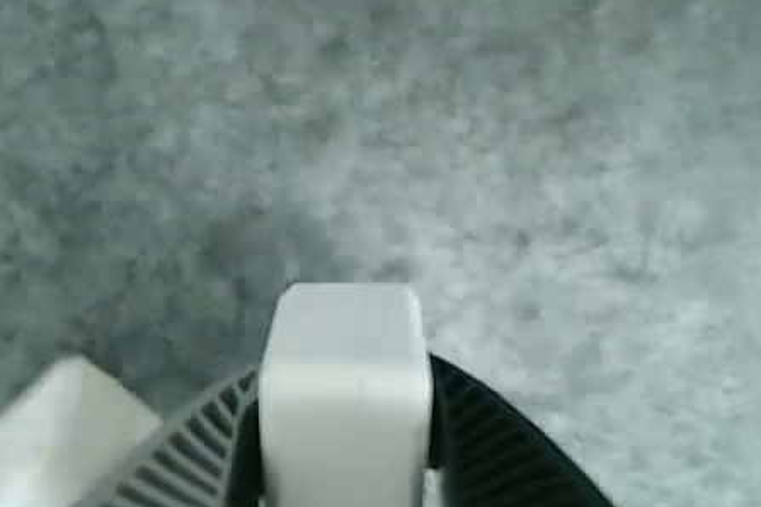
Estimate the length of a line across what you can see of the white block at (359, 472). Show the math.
Real size ≈ 2.2 cm
Endpoints: (264, 472), (423, 472)
Size in pixels = 423 - 264 = 159 px
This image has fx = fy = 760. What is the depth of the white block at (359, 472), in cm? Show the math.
Depth = focal length * real size / size in pixels = 760 * 2.2 / 159 = 10.5 cm
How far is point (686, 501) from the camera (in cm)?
17.1
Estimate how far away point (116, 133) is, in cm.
11.6
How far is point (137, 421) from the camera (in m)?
0.128
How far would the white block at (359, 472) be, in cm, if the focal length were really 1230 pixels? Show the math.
Depth = focal length * real size / size in pixels = 1230 * 2.2 / 159 = 17.0 cm
